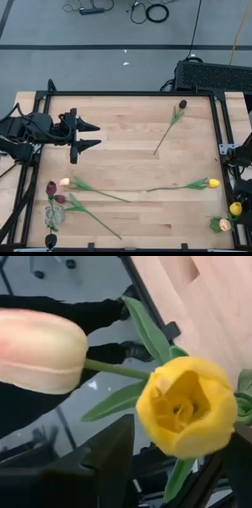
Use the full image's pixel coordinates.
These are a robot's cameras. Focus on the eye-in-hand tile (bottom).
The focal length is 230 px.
<question>Euclidean distance, fingertips → the yellow tulip @ (186, 407)?</question>
<answer>Something like 4.1 cm.</answer>
<question>Euclidean distance, fingertips → the pale peach tulip @ (22, 347)?</question>
<answer>Something like 7.3 cm.</answer>
